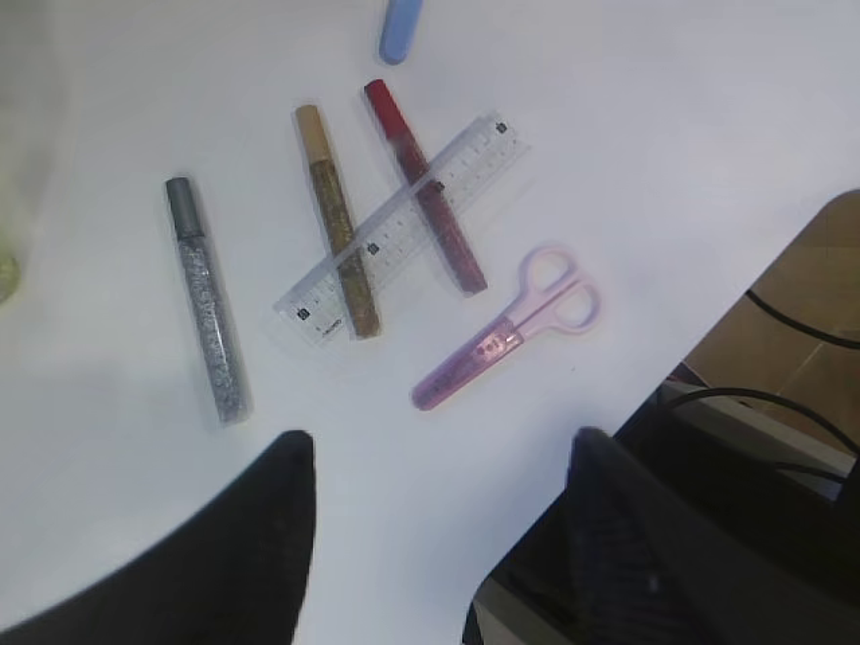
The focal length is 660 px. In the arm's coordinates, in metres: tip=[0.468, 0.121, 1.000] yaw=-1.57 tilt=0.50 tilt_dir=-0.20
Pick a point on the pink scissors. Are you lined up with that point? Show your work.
Pink scissors: pixel (532, 315)
Going straight down, the gripper lands at: (386, 411)
Offset right in the picture ≈ 0.080 m
Offset up in the picture ≈ 0.053 m
Picture right, in the arm's axes = (cos(yaw), sin(yaw)) = (cos(-1.57), sin(-1.57)) = (0.001, -1.000)
Picture up, in the arm's axes = (-sin(yaw), cos(yaw)) = (1.000, 0.001)
Move = offset right · picture right + offset up · picture up = 0.080 · (0.001, -1.000) + 0.053 · (1.000, 0.001) = (0.053, -0.080) m
New position = tip + move = (0.468, 0.121) + (0.053, -0.080) = (0.521, 0.041) m
Length of the move = √(0.053² + (-0.080)²) = 0.096 m
Lined up (within 0.02 m)? 0.096 ≥ 0.02, so no
